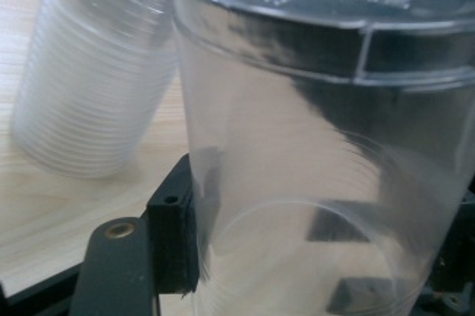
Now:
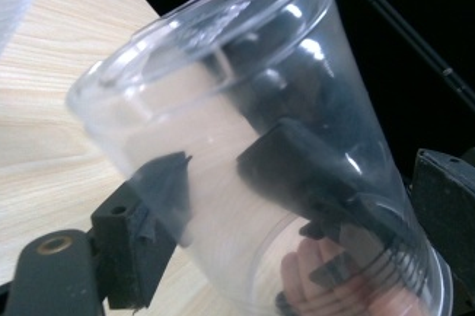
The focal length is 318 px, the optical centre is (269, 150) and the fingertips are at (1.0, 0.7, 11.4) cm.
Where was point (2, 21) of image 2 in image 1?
[163, 77]
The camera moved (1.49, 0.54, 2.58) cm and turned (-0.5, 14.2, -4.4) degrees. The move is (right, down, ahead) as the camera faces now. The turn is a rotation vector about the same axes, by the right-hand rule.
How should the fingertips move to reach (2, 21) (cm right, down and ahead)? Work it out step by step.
In image 1: (163, 77)
Lens distortion: small
Without the rotation = (163, 77) rotated by (0.5, -14.2, 4.4) degrees = (72, 53)
Shift in x = 72 - 2 = 70 px
Pixels from centre = 72 - 269 = -197 px
Depth = (focal length * move right - pixels from centre * move ahead) / shift = (318 * 1.49 - (-197) * 2.58) / 70 = (473.82 - (-508.26)) / 70 = 982.08 / 70 = 14.0 cm
Right of the camera: about -11.9 cm
Down from the camera: about -5.8 cm
From the fingertips = (right, down, depth) - fingertips = (-11.9, -5.8, 14.0) - (1.0, 0.7, 11.4) = (-12.9, -6.5, 2.6) cm
Between the fingers? no
